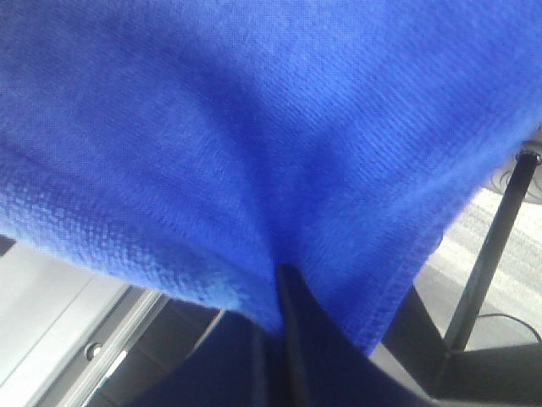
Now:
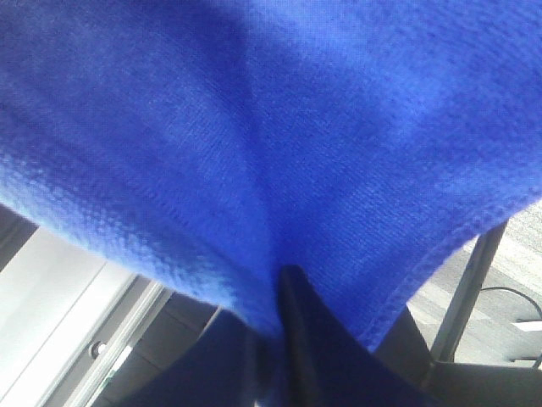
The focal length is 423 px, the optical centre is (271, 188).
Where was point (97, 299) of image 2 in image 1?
[97, 298]
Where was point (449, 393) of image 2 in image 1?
[466, 381]
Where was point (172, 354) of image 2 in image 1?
[173, 353]
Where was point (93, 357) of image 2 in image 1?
[88, 359]
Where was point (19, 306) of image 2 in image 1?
[19, 298]
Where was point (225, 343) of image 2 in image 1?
on the gripper
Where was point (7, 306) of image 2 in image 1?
[6, 296]
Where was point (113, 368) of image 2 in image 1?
[110, 368]
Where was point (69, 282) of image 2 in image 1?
[70, 277]
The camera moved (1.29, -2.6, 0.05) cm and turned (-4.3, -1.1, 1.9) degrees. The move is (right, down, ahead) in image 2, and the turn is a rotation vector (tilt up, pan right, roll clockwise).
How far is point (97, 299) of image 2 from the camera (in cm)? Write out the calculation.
Same point in image 1: (97, 298)
Lens distortion: small
Without the rotation = (97, 298) rotated by (4.3, 1.1, -1.9) degrees = (112, 269)
Parallax in y = 269 - 299 = -30 px
Pixels from centre = 269 - 188 = 81 px
Depth = (focal length * move down - pixels from centre * move ahead) / parallax = (423 * (-2.6) - 81 * 0.05) / (-30) = (-1099.8 - 4.05) / (-30) = -1103.85 / (-30) = 36.8 cm
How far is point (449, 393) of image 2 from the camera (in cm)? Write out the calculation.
Same point in image 1: (466, 381)
Lens distortion: small
Without the rotation = (466, 381) rotated by (4.3, 1.1, -1.9) degrees = (476, 339)
Parallax in y = 339 - 393 = -54 px
Pixels from centre = 339 - 188 = 151 px
Depth = (focal length * move down - pixels from centre * move ahead) / parallax = (423 * (-2.6) - 151 * 0.05) / (-54) = (-1099.8 - 7.55) / (-54) = -1107.35 / (-54) = 20.5 cm
